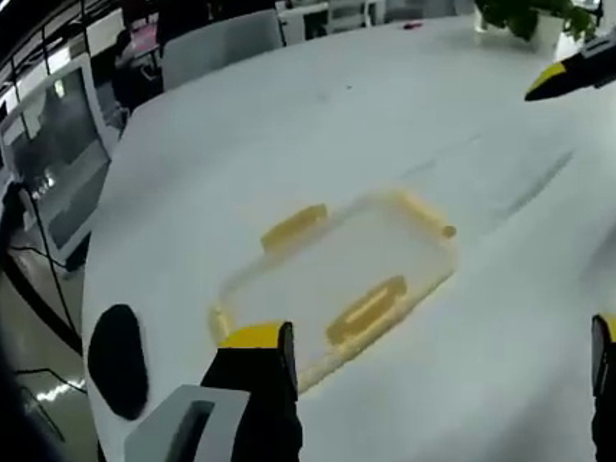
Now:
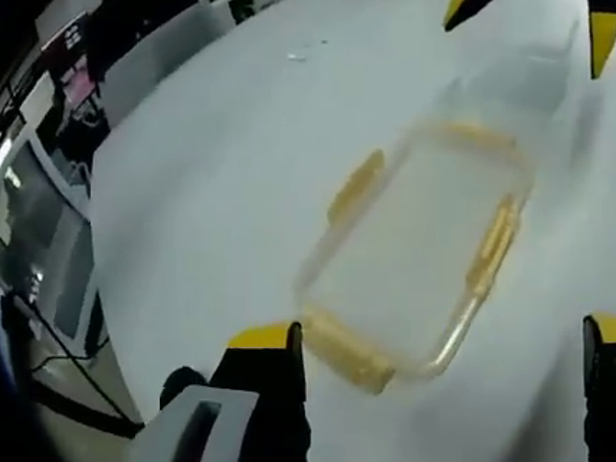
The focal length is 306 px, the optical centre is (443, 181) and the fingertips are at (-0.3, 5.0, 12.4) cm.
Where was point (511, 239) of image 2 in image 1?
[400, 318]
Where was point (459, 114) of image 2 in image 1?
[417, 191]
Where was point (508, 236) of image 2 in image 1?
[393, 314]
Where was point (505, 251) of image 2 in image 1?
[390, 325]
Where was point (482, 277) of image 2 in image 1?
[348, 339]
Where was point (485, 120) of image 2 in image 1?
[437, 203]
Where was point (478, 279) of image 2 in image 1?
[342, 339]
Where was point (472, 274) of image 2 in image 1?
[332, 331]
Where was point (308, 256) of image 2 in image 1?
[240, 270]
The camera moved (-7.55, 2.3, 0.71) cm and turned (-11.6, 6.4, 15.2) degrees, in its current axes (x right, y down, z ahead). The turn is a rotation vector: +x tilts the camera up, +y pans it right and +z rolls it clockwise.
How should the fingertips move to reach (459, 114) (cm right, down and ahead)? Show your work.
In image 1: (417, 191)
Lens distortion: small
With the camera's turn undone = (417, 191) rotated by (11.6, -6.4, -15.2) degrees = (377, 140)
Disparity in x = 377 − 459 = -82 px
Pixels from centre = 377 − 443 = -66 px
Depth = (focal length × move right − pixels from centre × move ahead) ÷ disparity = (306 × (-7.55) − (-66) × 0.71) ÷ (-82) = (-2310.3 − (-46.86)) ÷ (-82) = -2263.44 ÷ (-82) = 27.6 cm
Right of the camera ≈ 1.5 cm
Down from the camera ≈ -6.2 cm
Offset = (right, down, depth) − fingertips = (1.5, -6.2, 27.6) − (-0.3, 5.0, 12.4) = (1.8, -11.2, 15.2) cm
Is that point where the fingertips would close? no
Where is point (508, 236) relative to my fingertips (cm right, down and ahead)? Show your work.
In image 1: (393, 314)
Lens distortion: small
With the camera's turn undone = (393, 314) rotated by (11.6, -6.4, -15.2) degrees = (389, 260)
Disparity in x = 389 − 508 = -119 px
Pixels from centre = 389 − 443 = -54 px
Depth = (focal length × move right − pixels from centre × move ahead) ÷ disparity = (306 × (-7.55) − (-54) × 0.71) ÷ (-119) = (-2310.3 − (-38.34)) ÷ (-119) = -2271.96 ÷ (-119) = 19.1 cm
Right of the camera ≈ 4.2 cm
Down from the camera ≈ 3.5 cm
Offset = (right, down, depth) − fingertips = (4.2, 3.5, 19.1) − (-0.3, 5.0, 12.4) = (4.5, -1.5, 6.7) cm
Is that point where the fingertips would close? no
